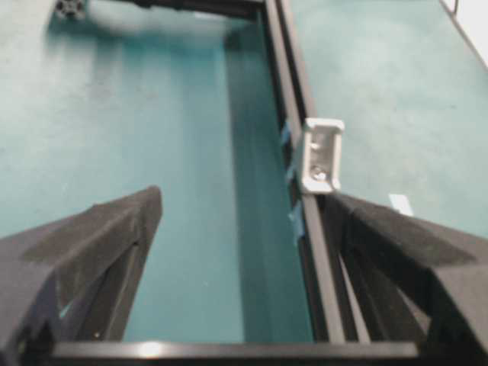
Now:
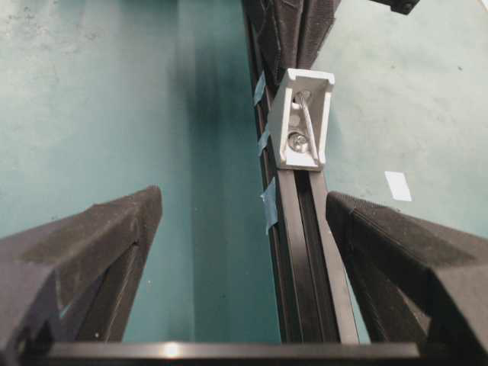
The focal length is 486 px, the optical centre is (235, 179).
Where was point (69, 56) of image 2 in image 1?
[133, 113]
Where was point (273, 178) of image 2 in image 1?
[298, 201]
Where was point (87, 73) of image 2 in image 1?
[148, 126]
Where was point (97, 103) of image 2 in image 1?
[157, 149]
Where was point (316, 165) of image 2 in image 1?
[331, 189]
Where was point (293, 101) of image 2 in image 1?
[312, 142]
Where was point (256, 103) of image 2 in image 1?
[282, 143]
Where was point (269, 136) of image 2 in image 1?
[294, 170]
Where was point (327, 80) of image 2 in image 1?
[337, 126]
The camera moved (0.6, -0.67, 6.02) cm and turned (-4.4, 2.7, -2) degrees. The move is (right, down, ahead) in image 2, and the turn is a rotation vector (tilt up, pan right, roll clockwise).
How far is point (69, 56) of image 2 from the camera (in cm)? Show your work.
In image 1: (133, 113)
Lens distortion: small
Without the rotation = (133, 113) rotated by (4.4, -2.7, 2) degrees = (110, 70)
Shift in x = 110 - 69 = 41 px
Pixels from centre = 110 - 235 = -125 px
Depth = (focal length * move right - pixels from centre * move ahead) / shift = (486 * 0.6 - (-125) * 6.02) / 41 = (291.6 - (-752.5)) / 41 = 1044.1 / 41 = 25.5 cm
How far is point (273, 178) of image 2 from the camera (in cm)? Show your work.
In image 1: (298, 201)
Lens distortion: small
Without the rotation = (298, 201) rotated by (4.4, -2.7, 2) degrees = (275, 165)
Shift in y = 165 - 178 = -13 px
Pixels from centre = 165 - 179 = -14 px
Depth = (focal length * move down - pixels from centre * move ahead) / shift = (486 * (-0.67) - (-14) * 6.02) / (-13) = (-325.62 - (-84.28)) / (-13) = -241.34 / (-13) = 18.6 cm
